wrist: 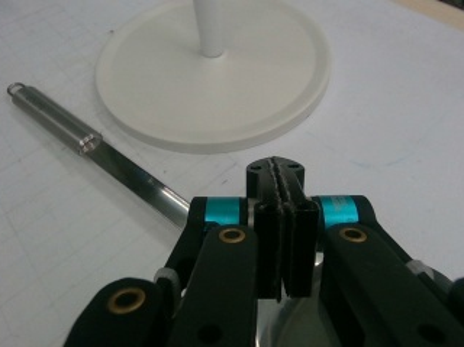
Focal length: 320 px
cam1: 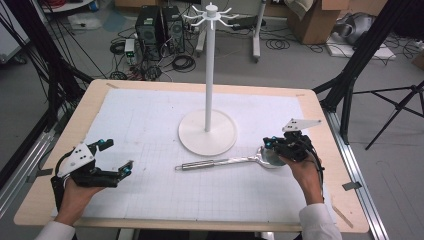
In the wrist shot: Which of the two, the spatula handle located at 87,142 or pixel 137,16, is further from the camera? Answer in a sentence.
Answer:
I'd go with pixel 137,16.
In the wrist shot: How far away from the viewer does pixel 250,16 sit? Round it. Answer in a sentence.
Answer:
Pixel 250,16 sits about 12 in away.
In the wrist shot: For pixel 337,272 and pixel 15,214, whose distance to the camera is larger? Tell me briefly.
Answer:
Pixel 15,214, I'd say.
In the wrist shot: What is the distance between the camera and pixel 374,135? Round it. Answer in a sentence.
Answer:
Pixel 374,135 sits about 9 in away.
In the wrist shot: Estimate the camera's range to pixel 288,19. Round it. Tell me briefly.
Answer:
12 in or so.
